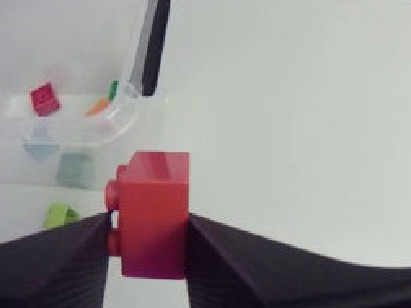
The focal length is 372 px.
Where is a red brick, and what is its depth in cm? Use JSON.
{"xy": [153, 212], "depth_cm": 10.0}
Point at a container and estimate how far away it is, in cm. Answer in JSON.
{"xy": [28, 62], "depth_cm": 44.8}
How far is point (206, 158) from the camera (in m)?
0.390
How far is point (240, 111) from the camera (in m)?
0.411
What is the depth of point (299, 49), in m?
0.438
